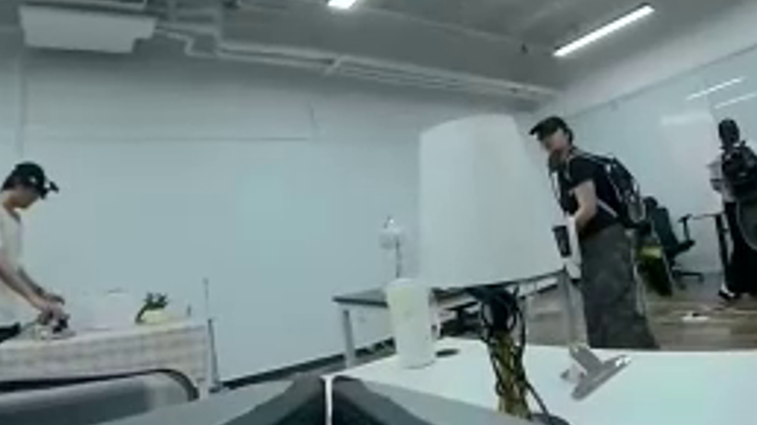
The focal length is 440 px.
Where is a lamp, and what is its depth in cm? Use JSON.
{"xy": [485, 218], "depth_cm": 40.2}
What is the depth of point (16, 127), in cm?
278.6
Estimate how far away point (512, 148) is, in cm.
42.6
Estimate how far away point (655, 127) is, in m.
4.46
